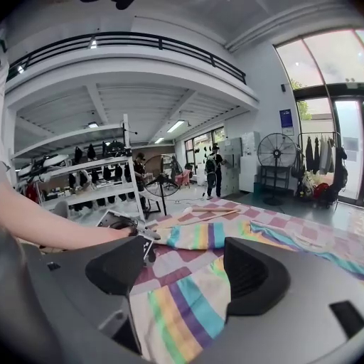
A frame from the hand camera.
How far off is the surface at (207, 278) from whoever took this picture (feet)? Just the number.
0.6

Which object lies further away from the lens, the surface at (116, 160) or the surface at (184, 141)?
surface at (184, 141)

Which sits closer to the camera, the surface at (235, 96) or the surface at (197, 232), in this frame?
surface at (197, 232)

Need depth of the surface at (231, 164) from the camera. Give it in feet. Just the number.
10.5

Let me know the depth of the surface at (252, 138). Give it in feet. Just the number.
8.1

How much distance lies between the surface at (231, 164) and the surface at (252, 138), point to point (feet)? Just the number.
3.4

